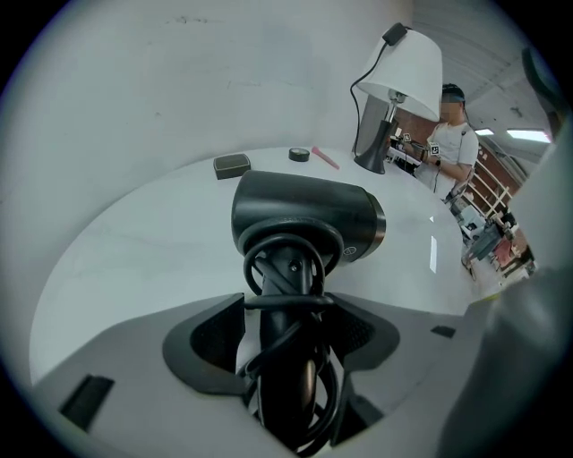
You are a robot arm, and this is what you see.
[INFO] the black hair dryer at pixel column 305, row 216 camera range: 10 centimetres
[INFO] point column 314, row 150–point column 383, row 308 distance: 38 centimetres
